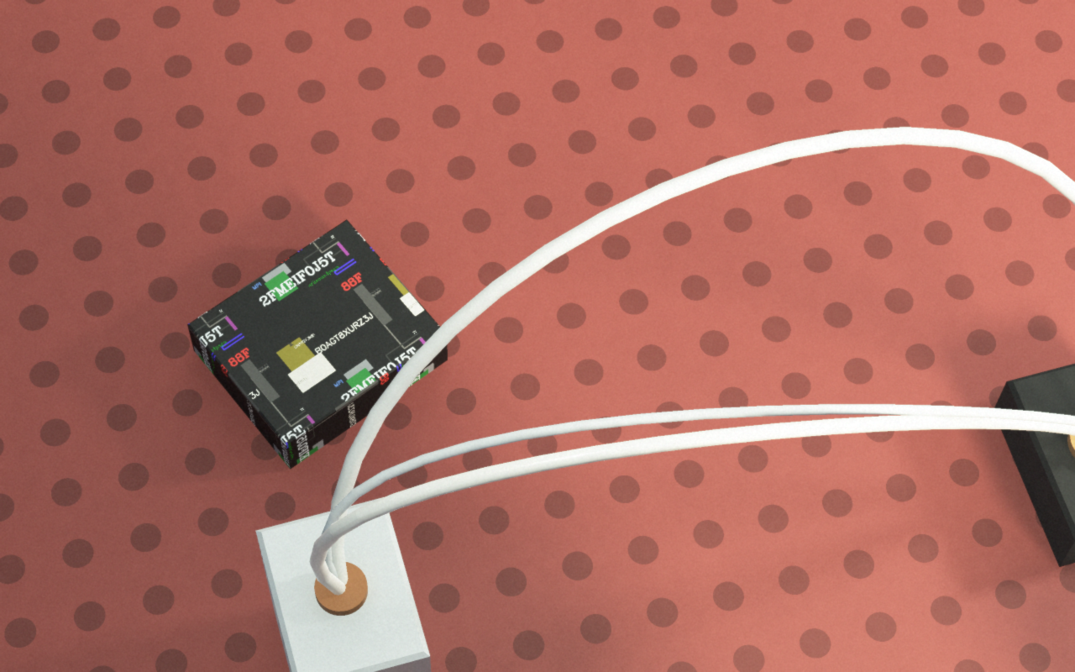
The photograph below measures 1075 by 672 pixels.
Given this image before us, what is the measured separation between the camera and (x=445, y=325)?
32.94 inches

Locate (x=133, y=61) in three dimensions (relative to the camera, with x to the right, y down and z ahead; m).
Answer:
(-0.196, -0.133, 1.112)

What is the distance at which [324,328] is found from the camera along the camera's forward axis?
40.01 inches

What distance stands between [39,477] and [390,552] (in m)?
0.20

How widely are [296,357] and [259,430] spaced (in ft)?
0.13

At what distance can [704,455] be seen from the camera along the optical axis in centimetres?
102.2

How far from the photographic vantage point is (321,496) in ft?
3.31

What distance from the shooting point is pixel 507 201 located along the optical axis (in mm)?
1080

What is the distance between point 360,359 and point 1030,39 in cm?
37.6

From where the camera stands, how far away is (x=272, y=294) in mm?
1024

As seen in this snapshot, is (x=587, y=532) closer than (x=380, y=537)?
No

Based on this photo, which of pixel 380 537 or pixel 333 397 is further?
pixel 333 397

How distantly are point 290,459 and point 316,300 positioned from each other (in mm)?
73

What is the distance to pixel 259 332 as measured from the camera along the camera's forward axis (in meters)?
1.01

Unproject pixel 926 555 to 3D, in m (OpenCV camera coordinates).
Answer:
(0.170, 0.096, 1.002)

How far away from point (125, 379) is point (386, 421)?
0.12 m

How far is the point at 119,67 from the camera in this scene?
3.641ft

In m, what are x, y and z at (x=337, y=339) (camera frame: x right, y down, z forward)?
(-0.089, 0.002, 1.014)

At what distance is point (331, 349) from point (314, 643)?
0.17 m

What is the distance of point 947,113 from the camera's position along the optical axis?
1108 mm
